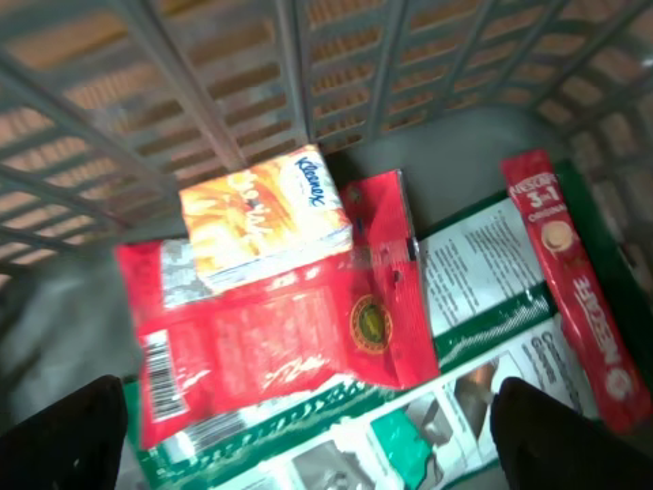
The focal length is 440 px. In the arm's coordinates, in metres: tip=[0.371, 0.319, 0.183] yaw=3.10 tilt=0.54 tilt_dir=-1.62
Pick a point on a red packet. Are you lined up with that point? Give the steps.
Red packet: at (591, 328)
Going straight down, the gripper lands at: (302, 335)
Offset right in the picture: about 0.158 m
Offset up in the picture: about 0.002 m
Picture right, in the arm's axes = (cos(yaw), sin(yaw)) = (cos(3.10), sin(3.10)) = (-0.999, 0.042)
Picture up, in the arm's axes = (-sin(yaw), cos(yaw)) = (-0.042, -0.999)
Move = offset right * picture right + offset up * picture up = 0.158 * (-0.999, 0.042) + 0.002 * (-0.042, -0.999) = (-0.158, 0.005) m
New position = tip + move = (0.371, 0.319) + (-0.158, 0.005) = (0.213, 0.324) m
Length of the move = sqrt((-0.158)^2 + 0.005^2) = 0.158 m
Lined up (within 0.02 m)? 0.158 >= 0.02, so no
